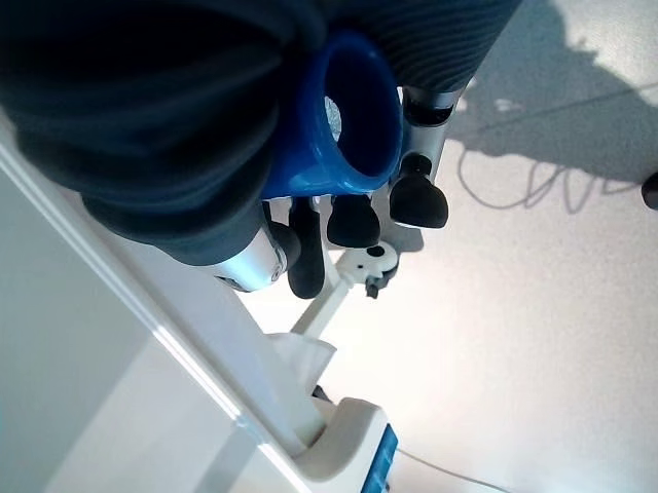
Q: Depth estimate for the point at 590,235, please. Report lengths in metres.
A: 0.509 meters.
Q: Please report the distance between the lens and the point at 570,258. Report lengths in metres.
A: 0.545 meters.
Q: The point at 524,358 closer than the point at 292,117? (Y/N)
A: N.
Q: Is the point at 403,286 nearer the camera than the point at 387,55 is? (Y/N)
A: N.
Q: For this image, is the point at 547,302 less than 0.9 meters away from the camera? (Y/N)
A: Y.
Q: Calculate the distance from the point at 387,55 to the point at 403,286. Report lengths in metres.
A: 0.753 meters.
